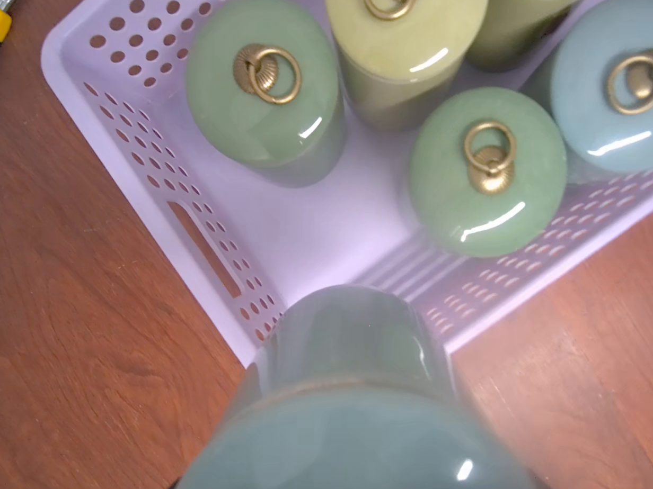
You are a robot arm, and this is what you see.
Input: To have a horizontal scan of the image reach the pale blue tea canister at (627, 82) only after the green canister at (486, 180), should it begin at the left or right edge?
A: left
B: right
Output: A
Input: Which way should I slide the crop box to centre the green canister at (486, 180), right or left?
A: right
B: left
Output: A
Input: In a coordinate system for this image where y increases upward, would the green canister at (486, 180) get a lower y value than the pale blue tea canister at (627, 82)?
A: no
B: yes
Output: B
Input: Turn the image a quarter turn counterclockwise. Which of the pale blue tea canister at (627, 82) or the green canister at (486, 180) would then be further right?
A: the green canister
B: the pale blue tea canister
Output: A
